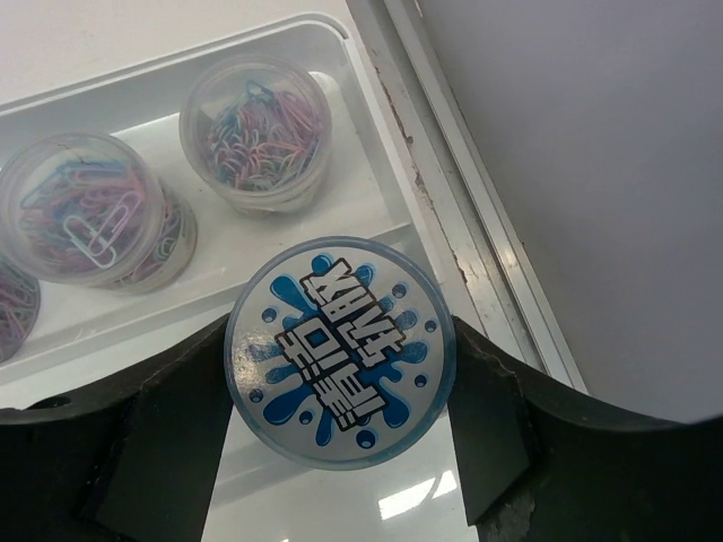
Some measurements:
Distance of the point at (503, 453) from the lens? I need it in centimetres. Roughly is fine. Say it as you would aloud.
nine centimetres
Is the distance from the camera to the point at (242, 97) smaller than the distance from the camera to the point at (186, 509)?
no
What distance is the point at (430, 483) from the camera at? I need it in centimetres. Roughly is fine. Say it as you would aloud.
twenty centimetres
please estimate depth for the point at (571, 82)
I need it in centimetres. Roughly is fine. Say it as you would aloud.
nineteen centimetres
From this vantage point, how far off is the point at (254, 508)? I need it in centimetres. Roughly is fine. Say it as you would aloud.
twenty centimetres
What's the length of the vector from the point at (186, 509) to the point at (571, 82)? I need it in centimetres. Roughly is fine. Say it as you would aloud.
twenty-one centimetres
